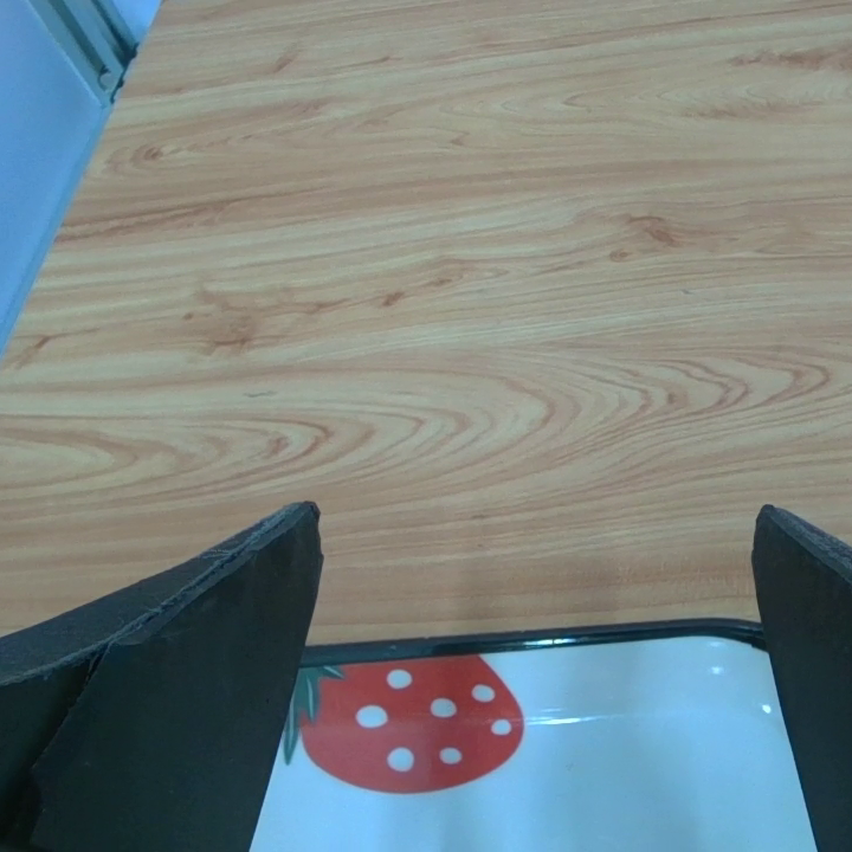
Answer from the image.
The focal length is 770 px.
Distance from the claw tips to the strawberry-printed tray near 593,741 is estimated at 9.9 centimeters.
